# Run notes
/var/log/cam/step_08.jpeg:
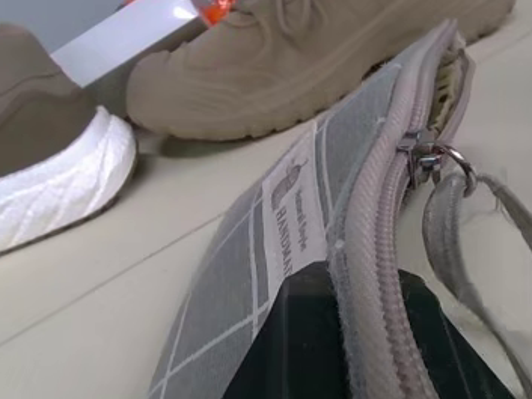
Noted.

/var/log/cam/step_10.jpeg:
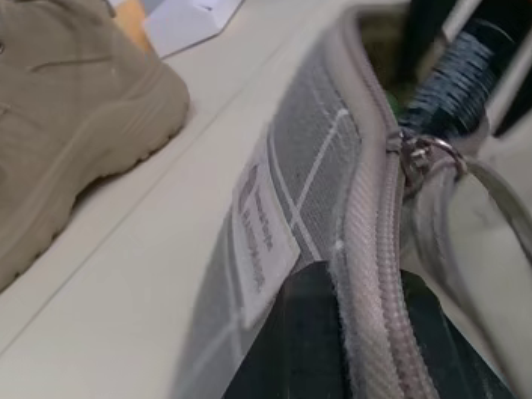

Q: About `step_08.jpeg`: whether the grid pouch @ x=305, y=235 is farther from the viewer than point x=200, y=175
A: nope
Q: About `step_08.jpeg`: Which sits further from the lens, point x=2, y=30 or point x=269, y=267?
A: Point x=2, y=30 is the more distant one.
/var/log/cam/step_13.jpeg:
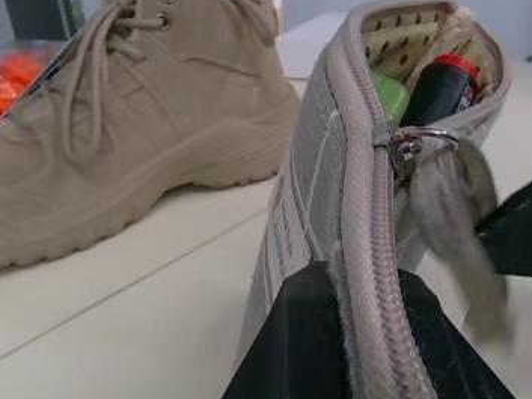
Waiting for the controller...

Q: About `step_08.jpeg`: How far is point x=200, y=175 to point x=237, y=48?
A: roughly 7.6 centimetres
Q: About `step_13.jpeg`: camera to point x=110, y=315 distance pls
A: Around 26.8 centimetres.
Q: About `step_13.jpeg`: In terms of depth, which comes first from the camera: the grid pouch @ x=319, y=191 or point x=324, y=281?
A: The nearer one is point x=324, y=281.
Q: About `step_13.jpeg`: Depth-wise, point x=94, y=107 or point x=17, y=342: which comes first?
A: point x=17, y=342
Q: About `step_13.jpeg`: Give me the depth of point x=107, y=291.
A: Its depth is about 28.6 centimetres.
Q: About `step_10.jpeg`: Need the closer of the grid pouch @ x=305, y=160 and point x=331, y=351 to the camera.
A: It's point x=331, y=351.
